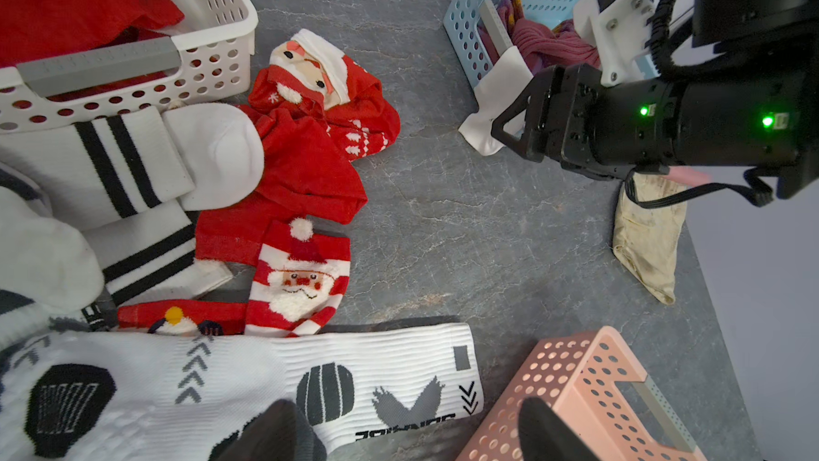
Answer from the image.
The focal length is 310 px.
Q: Left or right of the claw is the red fabric sock at [179, 317]? Return JSON.
A: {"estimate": "left"}
Q: In the left-right direction, how far is the Santa sock at [303, 269] from the fingers, in cm? No need to be exact. Return JSON. Count right as positive.
A: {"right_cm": -9}
Q: Report the horizontal and vertical correction that brings the gripper in line with the white basket at [220, 80]. Use cm. No need to be exact. Return JSON. Count right and up as positive.
A: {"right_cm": -16, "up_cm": 8}
Q: Report the distance the Santa sock at [303, 269] lies ahead of the fingertips along the gripper's heading. Use cm. No need to be exact. Return JSON.
A: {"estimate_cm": 17}
